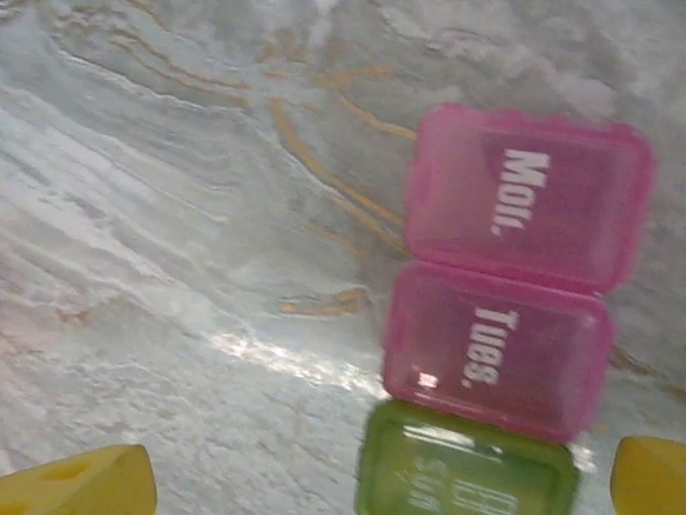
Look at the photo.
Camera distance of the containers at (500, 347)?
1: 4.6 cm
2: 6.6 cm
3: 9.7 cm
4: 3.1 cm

3

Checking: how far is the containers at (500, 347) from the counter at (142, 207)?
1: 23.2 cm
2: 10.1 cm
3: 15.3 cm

2

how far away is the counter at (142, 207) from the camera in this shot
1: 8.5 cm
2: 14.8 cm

2

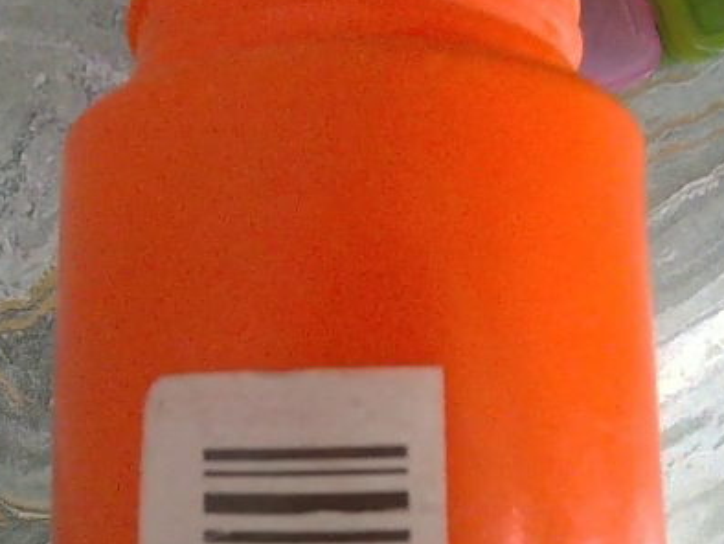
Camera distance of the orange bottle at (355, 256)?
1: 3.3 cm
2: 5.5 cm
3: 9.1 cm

2

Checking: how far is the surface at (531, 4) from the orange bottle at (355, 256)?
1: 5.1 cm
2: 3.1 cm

2

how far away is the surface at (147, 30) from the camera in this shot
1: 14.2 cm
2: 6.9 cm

2

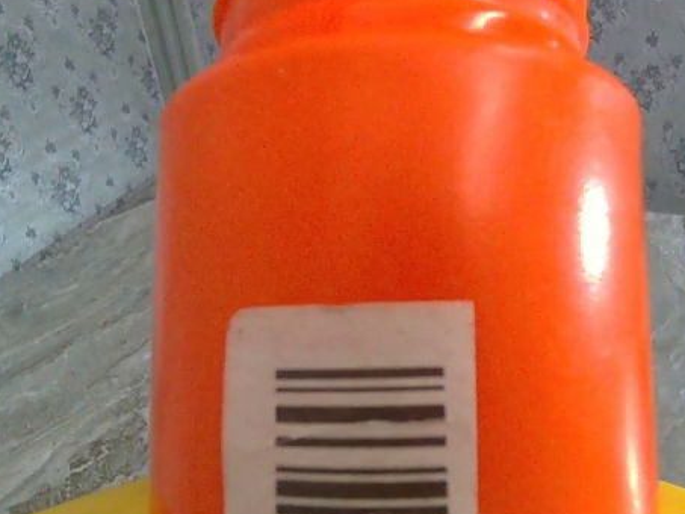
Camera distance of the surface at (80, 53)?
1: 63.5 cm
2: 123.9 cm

1

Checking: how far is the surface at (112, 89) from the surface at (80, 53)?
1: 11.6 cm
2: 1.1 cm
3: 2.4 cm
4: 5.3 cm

4

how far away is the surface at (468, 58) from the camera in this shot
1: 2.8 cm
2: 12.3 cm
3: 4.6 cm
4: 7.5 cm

3

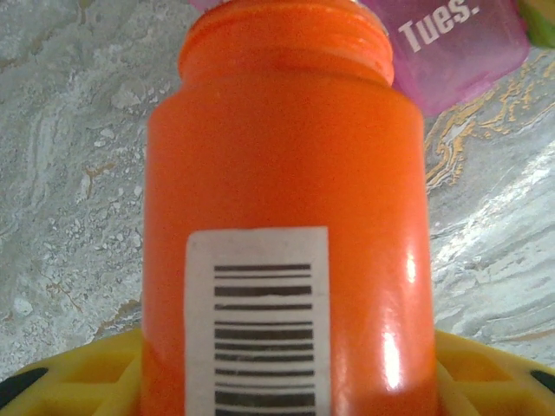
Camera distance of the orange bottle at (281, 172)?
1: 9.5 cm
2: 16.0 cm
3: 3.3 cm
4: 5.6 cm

4

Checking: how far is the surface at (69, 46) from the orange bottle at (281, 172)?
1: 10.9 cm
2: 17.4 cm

1

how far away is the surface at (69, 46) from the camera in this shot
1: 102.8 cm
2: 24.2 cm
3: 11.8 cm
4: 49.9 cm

3

